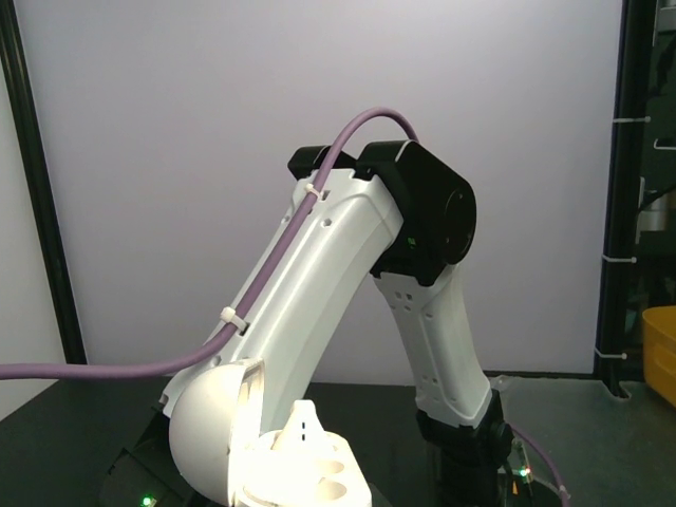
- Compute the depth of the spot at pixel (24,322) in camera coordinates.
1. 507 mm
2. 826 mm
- 2.
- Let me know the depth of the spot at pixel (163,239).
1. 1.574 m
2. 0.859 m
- 2.
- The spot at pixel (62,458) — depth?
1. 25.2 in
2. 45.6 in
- 1.
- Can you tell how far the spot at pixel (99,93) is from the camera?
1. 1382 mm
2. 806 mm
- 2.
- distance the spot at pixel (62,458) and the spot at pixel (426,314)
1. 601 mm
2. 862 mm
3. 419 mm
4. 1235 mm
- 1.
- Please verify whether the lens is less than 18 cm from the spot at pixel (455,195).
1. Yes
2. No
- 2.
